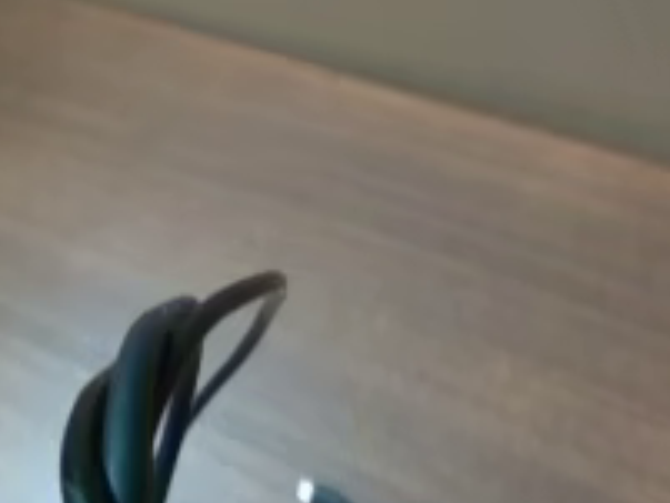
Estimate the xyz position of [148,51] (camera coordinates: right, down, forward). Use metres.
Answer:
(-0.125, -0.134, 0.716)

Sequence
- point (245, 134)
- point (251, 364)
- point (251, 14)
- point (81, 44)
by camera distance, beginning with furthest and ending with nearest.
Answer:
point (81, 44)
point (251, 14)
point (245, 134)
point (251, 364)

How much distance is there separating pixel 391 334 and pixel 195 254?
0.121 metres

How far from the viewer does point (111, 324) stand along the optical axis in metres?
0.563

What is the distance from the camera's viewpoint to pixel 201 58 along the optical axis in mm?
700

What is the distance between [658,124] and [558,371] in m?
0.151

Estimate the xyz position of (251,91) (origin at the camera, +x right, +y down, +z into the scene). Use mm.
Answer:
(-53, -99, 672)

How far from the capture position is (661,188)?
0.569m

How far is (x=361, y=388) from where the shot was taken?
514 millimetres

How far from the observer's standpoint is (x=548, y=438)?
0.485 meters

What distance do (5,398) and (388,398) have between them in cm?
19.4

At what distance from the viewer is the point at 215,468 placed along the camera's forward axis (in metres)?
0.496

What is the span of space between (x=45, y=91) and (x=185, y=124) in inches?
4.62

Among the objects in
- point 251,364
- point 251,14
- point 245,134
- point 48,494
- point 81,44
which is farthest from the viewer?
point 81,44

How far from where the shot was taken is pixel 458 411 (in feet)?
1.639

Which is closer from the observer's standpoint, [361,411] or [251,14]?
[361,411]

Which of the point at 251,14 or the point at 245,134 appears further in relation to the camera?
the point at 251,14

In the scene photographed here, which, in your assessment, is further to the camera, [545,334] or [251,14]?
[251,14]

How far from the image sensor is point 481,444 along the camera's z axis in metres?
0.487

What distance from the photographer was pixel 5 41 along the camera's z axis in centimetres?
75.7

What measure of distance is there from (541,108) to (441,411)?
7.69 inches

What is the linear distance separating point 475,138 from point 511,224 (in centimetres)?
6.8

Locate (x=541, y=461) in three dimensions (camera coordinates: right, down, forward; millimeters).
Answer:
(83, 88, 478)
